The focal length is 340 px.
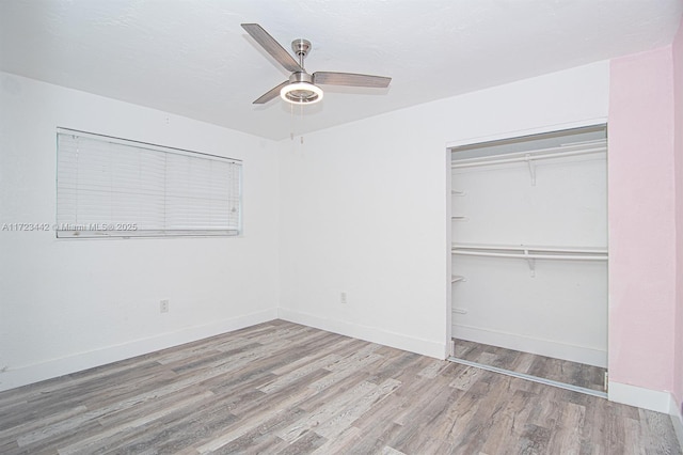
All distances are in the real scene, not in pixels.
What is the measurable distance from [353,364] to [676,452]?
2174 millimetres

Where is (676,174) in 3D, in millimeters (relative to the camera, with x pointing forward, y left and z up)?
(2215, -2185, 345)

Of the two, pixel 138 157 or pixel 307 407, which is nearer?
pixel 307 407

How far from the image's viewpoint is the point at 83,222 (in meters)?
3.09

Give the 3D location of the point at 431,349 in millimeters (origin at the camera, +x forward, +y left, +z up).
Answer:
(3340, -888, -1204)

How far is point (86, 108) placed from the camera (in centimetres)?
308

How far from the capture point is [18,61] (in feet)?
8.19

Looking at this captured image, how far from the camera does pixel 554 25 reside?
2064 millimetres

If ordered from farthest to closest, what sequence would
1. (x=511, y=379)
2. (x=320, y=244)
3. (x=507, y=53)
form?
(x=320, y=244) > (x=511, y=379) > (x=507, y=53)

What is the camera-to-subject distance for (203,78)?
2.78 metres

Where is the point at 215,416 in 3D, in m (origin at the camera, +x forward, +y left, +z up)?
(2.31, 0.86, -1.29)

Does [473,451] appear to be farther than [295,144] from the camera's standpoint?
No

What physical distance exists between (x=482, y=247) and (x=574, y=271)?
87cm

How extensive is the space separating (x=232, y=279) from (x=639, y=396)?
3.96 m

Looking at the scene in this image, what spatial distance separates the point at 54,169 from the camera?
9.61 ft

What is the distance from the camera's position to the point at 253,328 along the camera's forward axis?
4.30 m

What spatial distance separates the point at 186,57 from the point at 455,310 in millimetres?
3719

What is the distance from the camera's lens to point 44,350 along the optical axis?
2.84 meters

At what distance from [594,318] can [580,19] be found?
2.61 metres

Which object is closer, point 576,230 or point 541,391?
point 541,391

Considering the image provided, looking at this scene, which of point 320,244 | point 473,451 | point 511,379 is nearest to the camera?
point 473,451

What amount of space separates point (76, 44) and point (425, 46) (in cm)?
235

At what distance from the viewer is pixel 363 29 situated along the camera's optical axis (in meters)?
2.10
